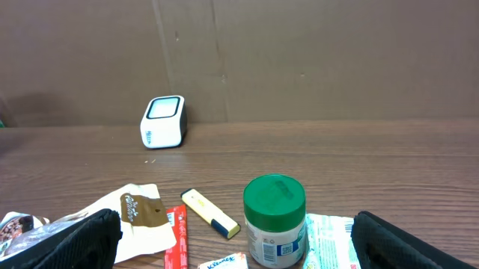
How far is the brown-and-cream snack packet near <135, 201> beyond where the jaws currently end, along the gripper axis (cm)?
~20.7 cm
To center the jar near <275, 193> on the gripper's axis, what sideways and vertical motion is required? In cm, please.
3.8 cm right; 9.1 cm down
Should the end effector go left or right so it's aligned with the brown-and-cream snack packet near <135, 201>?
left
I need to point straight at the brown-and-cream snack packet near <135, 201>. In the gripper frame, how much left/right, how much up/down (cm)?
15.0 cm left; 16.6 cm down
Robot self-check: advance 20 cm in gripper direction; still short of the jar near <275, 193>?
no
